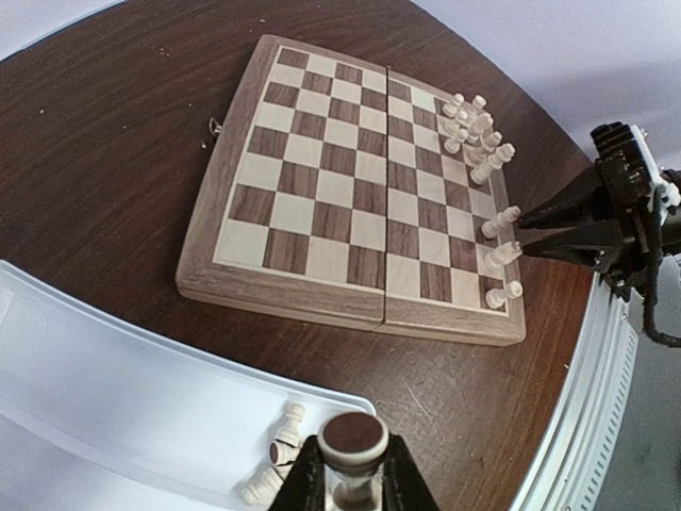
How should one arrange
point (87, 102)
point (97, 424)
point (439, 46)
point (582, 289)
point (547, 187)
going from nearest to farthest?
point (97, 424) → point (87, 102) → point (582, 289) → point (547, 187) → point (439, 46)

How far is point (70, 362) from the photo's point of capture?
0.595 ft

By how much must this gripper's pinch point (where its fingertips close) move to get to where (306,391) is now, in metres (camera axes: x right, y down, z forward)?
(-0.026, 0.019, 0.105)

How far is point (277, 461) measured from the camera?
194mm

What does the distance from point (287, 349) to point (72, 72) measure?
355mm

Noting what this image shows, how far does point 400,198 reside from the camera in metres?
0.29

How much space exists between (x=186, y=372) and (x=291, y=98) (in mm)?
243

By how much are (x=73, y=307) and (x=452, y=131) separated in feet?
1.21

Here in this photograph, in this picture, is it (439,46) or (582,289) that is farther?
(439,46)

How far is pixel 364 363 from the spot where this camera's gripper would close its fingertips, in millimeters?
166

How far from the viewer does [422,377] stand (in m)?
0.27

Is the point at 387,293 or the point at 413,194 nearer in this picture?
the point at 387,293

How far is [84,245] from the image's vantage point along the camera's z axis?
8.44 inches

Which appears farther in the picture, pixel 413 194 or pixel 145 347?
pixel 413 194

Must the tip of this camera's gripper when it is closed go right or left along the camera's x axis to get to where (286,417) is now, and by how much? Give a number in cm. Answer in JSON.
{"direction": "left", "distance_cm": 4.3}

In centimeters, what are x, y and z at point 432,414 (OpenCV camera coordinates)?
(6.4, 11.6, 26.0)

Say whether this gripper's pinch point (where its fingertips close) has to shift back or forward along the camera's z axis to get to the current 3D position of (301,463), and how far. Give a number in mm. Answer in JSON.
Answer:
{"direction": "back", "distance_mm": 18}

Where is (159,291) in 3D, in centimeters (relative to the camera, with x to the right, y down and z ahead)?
(-13.3, 1.7, 22.5)

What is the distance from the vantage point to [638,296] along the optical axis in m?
0.44

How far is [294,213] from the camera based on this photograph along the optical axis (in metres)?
0.26

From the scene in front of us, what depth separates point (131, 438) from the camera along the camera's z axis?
18.0 cm

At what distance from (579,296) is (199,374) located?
414 mm

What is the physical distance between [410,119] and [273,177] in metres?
0.16

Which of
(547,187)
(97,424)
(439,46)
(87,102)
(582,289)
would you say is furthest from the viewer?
(439,46)

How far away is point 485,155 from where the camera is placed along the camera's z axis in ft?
1.13

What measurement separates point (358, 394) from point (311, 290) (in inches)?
3.28

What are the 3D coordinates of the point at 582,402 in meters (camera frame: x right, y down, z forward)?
(0.255, 0.151, 0.319)
